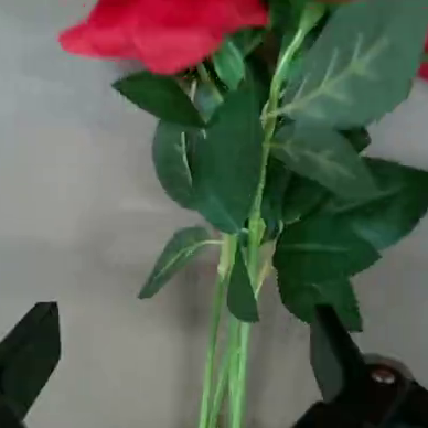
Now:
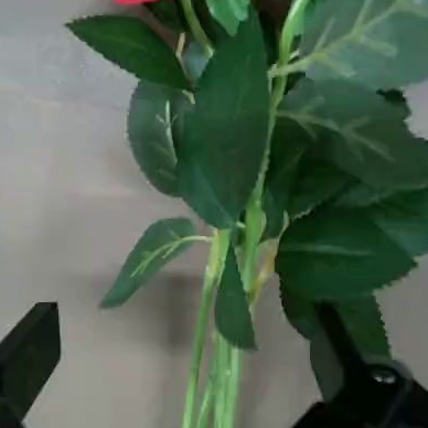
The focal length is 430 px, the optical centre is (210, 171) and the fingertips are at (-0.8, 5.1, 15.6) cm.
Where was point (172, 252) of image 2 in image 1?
[191, 253]
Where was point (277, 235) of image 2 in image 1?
[274, 238]
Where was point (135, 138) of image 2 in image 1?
[158, 162]
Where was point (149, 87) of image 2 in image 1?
[170, 125]
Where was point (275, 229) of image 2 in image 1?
[272, 233]
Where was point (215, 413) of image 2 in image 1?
[229, 388]
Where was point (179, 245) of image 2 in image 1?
[196, 248]
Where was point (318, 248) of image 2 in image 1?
[306, 247]
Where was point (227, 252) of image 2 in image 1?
[235, 252]
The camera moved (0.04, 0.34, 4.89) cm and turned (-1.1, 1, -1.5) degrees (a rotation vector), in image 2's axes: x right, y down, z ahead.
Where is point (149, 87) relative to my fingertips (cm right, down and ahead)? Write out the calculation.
Same point in image 1: (170, 125)
Lens distortion: small
Corrected for the turn = (170, 125) rotated by (1.1, -1, 1.5) degrees = (164, 115)
Shift in y = 115 - 87 = 28 px
Pixels from centre = 115 - 171 = -56 px
Depth = (focal length × move down - pixels from centre × move ahead) / shift = (430 × 0.34 - (-56) × 4.89) / 28 = (146.2 - (-273.84)) / 28 = 420.04 / 28 = 15.0 cm
Right of the camera = (x - centre x) × depth / focal length = (149 - 210) × 15.0 / 430 = -2.1 cm
Down from the camera = (y - centre y) × depth / focal length = (87 - 171) × 15.0 / 430 = -2.9 cm
From the fingertips = (right, down, depth) - fingertips = (-2.1, -2.9, 15.0) - (-0.8, 5.1, 15.6) = (-1.3, -8.0, -0.6) cm
Would closing now pinch that exact spot? no
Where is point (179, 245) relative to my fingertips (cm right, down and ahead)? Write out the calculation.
Same point in image 1: (196, 248)
Lens distortion: small
Corrected for the turn = (196, 248) rotated by (1.1, -1, 1.5) degrees = (187, 239)
Shift in x = 187 - 179 = 8 px, too small to triangulate
Depth ≈ 17.7 cm
Right of the camera = (x - centre x) × depth / focal length = (179 - 210) × 17.7 / 430 = -1.3 cm
Down from the camera = (y - centre y) × depth / focal length = (245 - 171) × 17.7 / 430 = 3.0 cm
From the fingertips = (right, down, depth) - fingertips = (-1.3, 3.0, 17.7) - (-0.8, 5.1, 15.6) = (-0.5, -2.1, 2.1) cm
Would closing now pinch that exact spot? no
